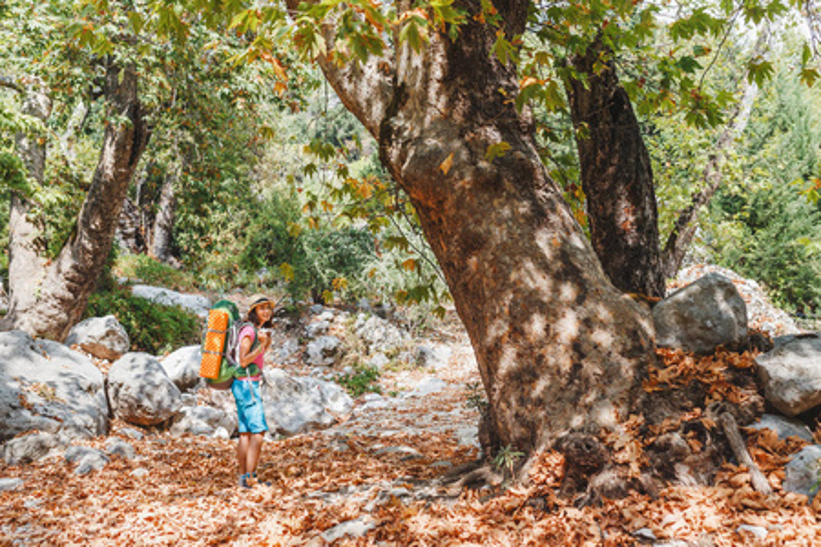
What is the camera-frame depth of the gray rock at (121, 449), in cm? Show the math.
Opposite edges: (105, 447), (135, 451)
Actual size across the line of sight: about 32.3 cm
Apparent size = sqrt((135 - 105)^2 + (451 - 447)^2) = 30 px
Focal length: about 500 px
Distance from the camera = focal length * actual size / apparent size = 500 * 32.3 / 30 = 538.3 cm
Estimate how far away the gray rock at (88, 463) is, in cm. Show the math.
Opposite edges: (74, 470), (107, 460)
Actual size across the line of sight: about 32.3 cm
Apparent size = sqrt((107 - 74)^2 + (470 - 460)^2) = 34 px
Distance from the camera = focal length * actual size / apparent size = 500 * 32.3 / 34 = 475.0 cm
